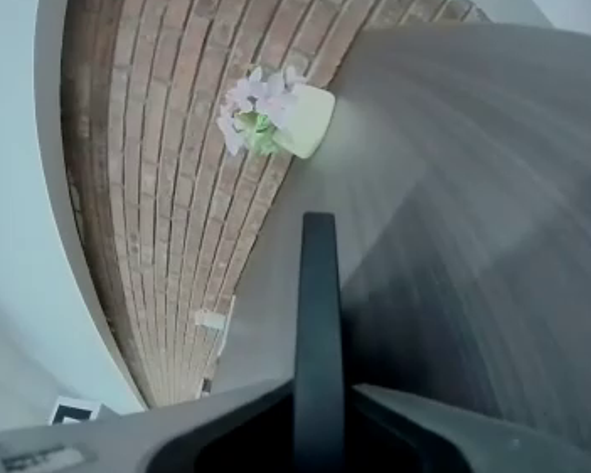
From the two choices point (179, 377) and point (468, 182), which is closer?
point (468, 182)

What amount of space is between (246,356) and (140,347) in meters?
1.695

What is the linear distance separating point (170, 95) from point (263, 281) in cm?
51.7

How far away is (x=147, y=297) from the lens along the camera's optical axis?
117.1cm

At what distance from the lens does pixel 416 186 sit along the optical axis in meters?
0.140

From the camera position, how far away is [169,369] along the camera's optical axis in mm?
1911

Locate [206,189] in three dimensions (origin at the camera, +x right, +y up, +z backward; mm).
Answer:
(-271, 144, -755)

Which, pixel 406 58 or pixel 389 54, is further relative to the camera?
pixel 389 54

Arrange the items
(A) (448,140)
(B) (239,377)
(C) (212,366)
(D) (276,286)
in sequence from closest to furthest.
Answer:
(A) (448,140), (D) (276,286), (B) (239,377), (C) (212,366)

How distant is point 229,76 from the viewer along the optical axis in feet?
1.784

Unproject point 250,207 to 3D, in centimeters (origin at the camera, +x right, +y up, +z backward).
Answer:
(-14.3, 9.0, -79.4)

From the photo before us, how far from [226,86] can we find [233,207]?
35.8 centimetres

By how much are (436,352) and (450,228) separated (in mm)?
56

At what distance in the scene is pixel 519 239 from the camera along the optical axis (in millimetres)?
69

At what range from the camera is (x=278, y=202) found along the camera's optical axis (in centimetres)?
65.9

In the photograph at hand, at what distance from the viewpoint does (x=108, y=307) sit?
1277 millimetres

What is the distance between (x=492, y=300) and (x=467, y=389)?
0.033m

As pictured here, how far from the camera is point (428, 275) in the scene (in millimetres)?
108

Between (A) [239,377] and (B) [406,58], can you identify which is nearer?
(B) [406,58]

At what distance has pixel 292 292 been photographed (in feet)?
1.006

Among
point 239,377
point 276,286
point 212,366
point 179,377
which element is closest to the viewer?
point 276,286

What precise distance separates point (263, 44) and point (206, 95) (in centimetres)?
18.3

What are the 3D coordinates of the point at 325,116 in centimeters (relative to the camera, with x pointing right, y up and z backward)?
(4.9, 20.2, -40.7)
